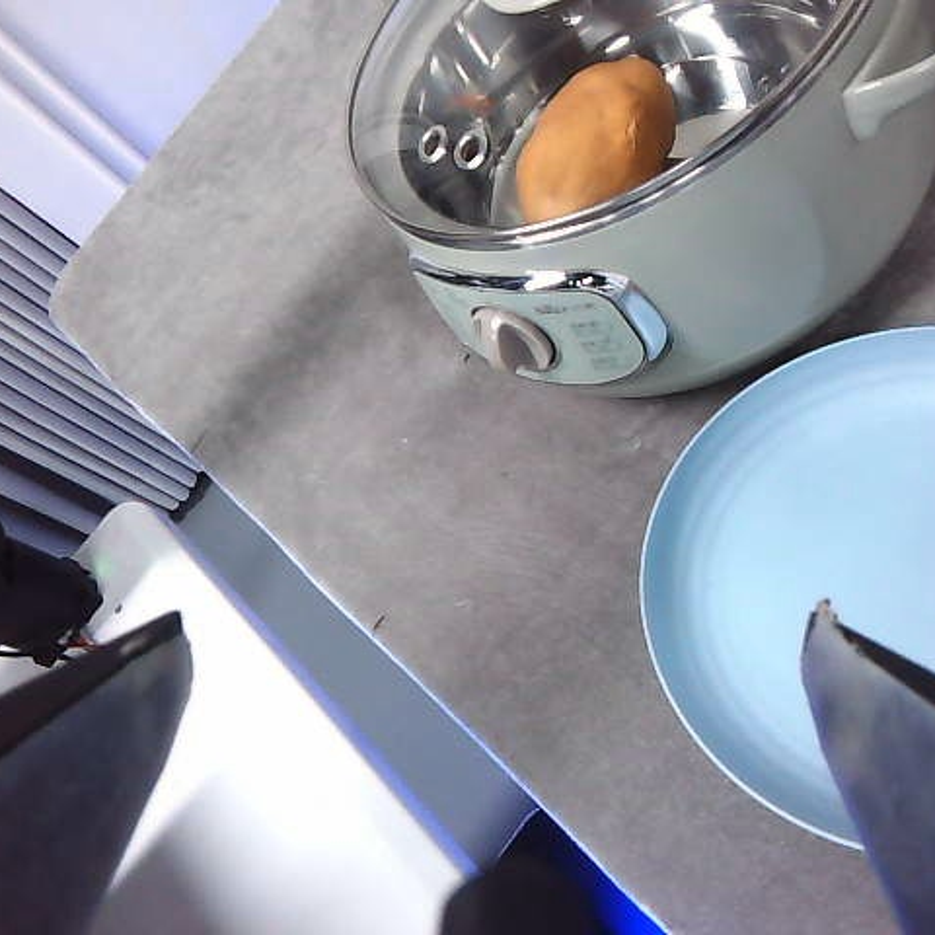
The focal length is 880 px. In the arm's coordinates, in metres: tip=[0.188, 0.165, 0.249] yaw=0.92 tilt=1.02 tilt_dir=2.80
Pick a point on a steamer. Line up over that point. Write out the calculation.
Steamer: at (680, 232)
Spot straight below the gripper: (784, 871)
Error right in the image ≈ 0.016 m, ignoring height (the point only appears left of the landing spot because of the viewpoint)
Error up in the image ≈ 0.195 m
Image right, in the arm's axes = (cos(yaw), sin(yaw)) = (cos(0.92), sin(0.92)) = (0.606, 0.796)
Image up, in the arm's axes = (-sin(yaw), cos(yaw)) = (-0.796, 0.606)
Move = error right · image right + error up · image up = 0.016 · (0.606, 0.796) + 0.195 · (-0.796, 0.606) = (-0.146, 0.131) m
Goal = tip + move = (0.188, 0.165) + (-0.146, 0.131) = (0.042, 0.296) m
Distance to move = √((-0.146)² + 0.131²) = 0.196 m
Lined up already (within 0.02 m)? 0.196 ≥ 0.02, so no
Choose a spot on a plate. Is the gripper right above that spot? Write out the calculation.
Plate: at (914, 567)
Spot straight below the gripper: (784, 871)
Error right in the image ≈ 0.067 m
Error up in the image ≈ 0.100 m
Image right, in the arm's axes = (cos(yaw), sin(yaw)) = (cos(0.92), sin(0.92)) = (0.606, 0.796)
Image up, in the arm's axes = (-sin(yaw), cos(yaw)) = (-0.796, 0.606)
Move = error right · image right + error up · image up = 0.067 · (0.606, 0.796) + 0.100 · (-0.796, 0.606) = (-0.039, 0.114) m
Goal = tip + move = (0.188, 0.165) + (-0.039, 0.114) = (0.149, 0.279) m
Distance to move = √((-0.039)² + 0.114²) = 0.120 m
Lined up (within 0.02 m)? 0.120 ≥ 0.02, so no
